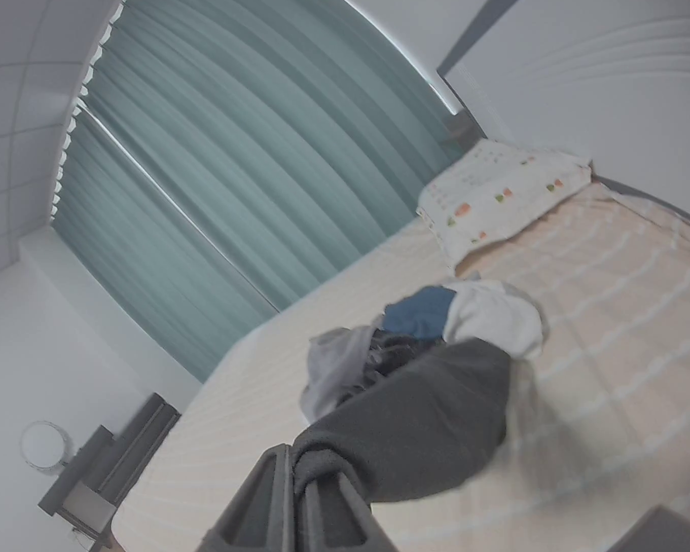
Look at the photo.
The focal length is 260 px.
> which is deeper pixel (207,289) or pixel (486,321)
Pixel (207,289).
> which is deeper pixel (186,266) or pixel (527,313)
Pixel (186,266).
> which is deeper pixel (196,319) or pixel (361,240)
Pixel (196,319).
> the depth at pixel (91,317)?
193 cm.
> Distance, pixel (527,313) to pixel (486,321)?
7 cm.
